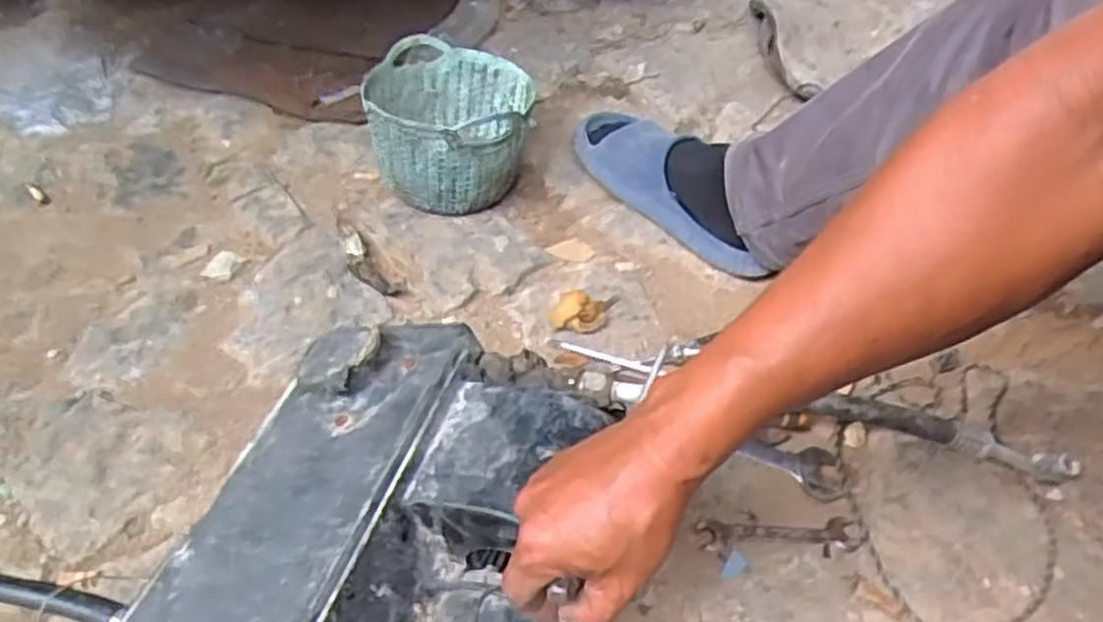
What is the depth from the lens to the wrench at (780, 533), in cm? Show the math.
Edges: (707, 533), (864, 534)
True span parallel to the image plane ≈ 13.8 cm
Span in the image = √((864 - 707)² + (534 - 533)²) = 157 px
Focal length ≈ 770 px
Distance from the camera = focal length · true span / span in the image = 770 · 13.8 / 157 = 67.7 cm
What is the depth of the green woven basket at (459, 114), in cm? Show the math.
Edges: (432, 35), (432, 213)
True span parallel to the image plane ≈ 20.7 cm
Span in the image = 213 - 35 = 178 px
Distance from the camera = focal length · true span / span in the image = 770 · 20.7 / 178 = 89.5 cm
